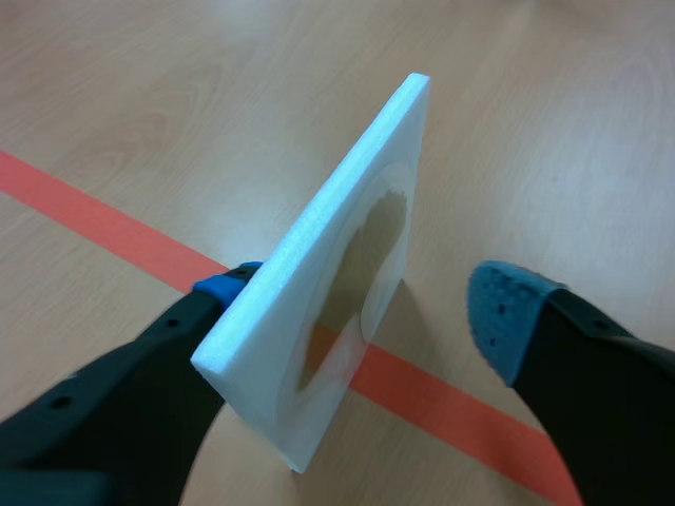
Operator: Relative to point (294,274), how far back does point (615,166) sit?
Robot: Approximately 12.8 centimetres.
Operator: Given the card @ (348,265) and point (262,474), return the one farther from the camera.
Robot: Point (262,474).
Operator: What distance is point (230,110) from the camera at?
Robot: Approximately 23.9 centimetres.
